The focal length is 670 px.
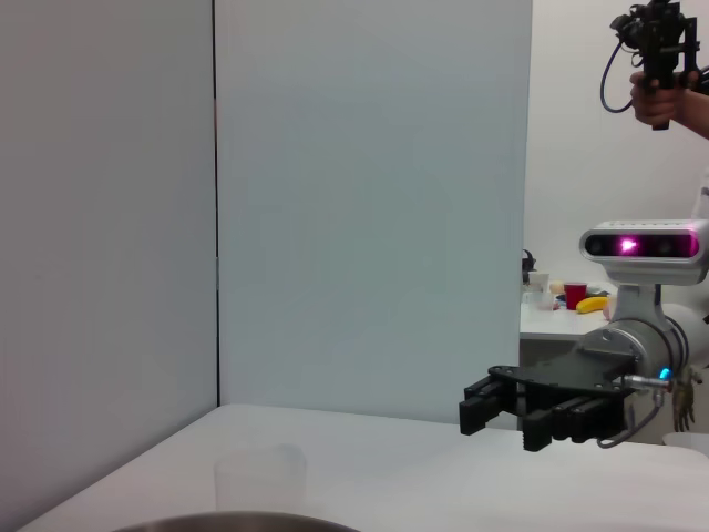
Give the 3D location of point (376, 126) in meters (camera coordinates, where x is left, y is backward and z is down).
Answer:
(-0.036, -0.833, -0.175)

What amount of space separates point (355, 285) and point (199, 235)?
20.7 centimetres

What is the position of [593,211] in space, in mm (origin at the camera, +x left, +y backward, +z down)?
(-875, -2415, -205)

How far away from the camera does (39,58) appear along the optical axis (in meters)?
0.58

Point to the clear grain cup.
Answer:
(260, 477)

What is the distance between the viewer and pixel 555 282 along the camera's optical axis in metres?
2.41

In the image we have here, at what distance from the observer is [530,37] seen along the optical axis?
78.0cm

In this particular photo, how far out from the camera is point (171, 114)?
2.555 ft

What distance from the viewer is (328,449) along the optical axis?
0.76 metres

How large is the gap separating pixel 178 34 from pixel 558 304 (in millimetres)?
1635

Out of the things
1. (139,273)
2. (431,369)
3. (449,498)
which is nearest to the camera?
(449,498)

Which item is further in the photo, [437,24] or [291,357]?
[291,357]

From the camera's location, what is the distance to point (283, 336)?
89.9 cm

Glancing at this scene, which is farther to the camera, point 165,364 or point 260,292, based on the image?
point 260,292

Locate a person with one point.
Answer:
(668,94)

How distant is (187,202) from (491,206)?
36.8cm

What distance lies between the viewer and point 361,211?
33.52 inches

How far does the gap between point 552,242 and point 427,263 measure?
1.75 m

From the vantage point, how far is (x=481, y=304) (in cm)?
83.0
